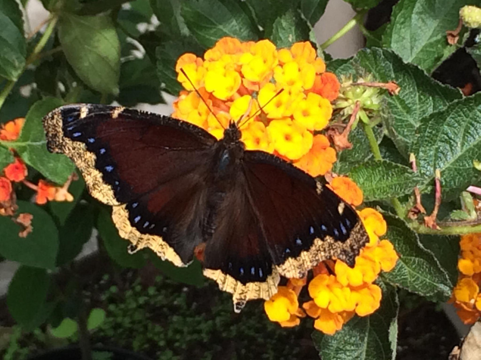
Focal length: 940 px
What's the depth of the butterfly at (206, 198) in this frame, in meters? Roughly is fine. I'd say 0.22 m.
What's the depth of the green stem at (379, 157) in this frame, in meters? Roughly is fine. I'd say 0.21 m.
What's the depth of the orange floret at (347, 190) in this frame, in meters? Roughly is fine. I'd say 0.19 m.
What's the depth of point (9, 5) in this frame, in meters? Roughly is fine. I'd say 0.25 m.
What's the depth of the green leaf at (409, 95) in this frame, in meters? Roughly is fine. I'd say 0.22 m.
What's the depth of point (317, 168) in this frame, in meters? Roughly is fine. I'd say 0.19 m.
